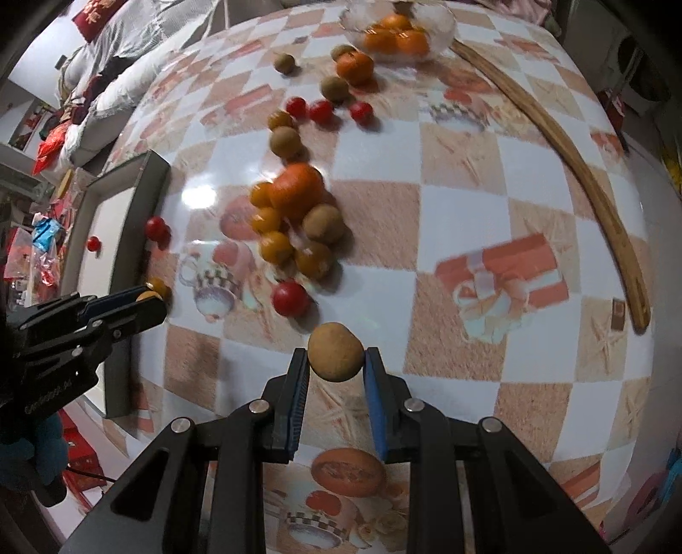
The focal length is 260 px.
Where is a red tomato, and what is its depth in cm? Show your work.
Position in the image: (290, 297)
Endpoints: (276, 286), (303, 313)
Apparent size = sqrt((303 - 276)**2 + (313 - 286)**2) = 38 px
True size ~ 2.4 cm
Depth = focal length * true size / apparent size = 260 * 2.4 / 38 = 16.4 cm
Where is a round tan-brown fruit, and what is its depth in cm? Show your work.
Position in the image: (335, 350)
Endpoints: (312, 332), (355, 374)
Apparent size = sqrt((355 - 312)**2 + (374 - 332)**2) = 60 px
True size ~ 2.6 cm
Depth = focal length * true size / apparent size = 260 * 2.6 / 60 = 11.3 cm
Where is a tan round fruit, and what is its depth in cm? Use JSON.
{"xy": [285, 141], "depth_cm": 17.5}
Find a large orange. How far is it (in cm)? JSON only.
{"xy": [297, 191], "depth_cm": 15.3}
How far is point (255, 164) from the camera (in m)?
0.203
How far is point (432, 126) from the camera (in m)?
0.171
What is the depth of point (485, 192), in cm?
15.5
